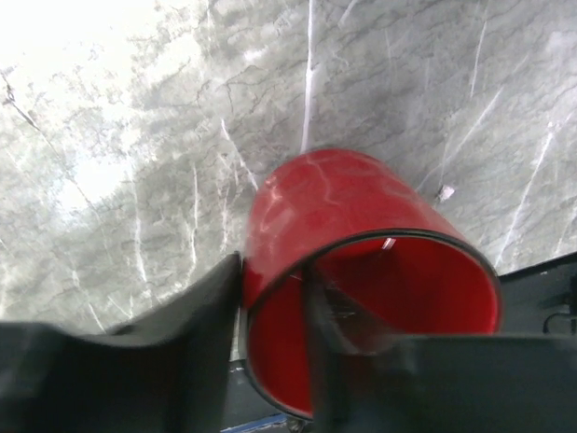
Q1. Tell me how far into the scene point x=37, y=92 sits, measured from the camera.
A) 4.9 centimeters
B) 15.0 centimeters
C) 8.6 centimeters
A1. B

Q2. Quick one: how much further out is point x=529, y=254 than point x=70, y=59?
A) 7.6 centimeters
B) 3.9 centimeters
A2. A

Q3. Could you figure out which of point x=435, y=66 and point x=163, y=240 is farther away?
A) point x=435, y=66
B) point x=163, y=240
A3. B

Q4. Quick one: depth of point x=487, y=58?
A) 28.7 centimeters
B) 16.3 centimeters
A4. B

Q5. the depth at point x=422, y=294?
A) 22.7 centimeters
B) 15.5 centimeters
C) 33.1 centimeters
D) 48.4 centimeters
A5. B

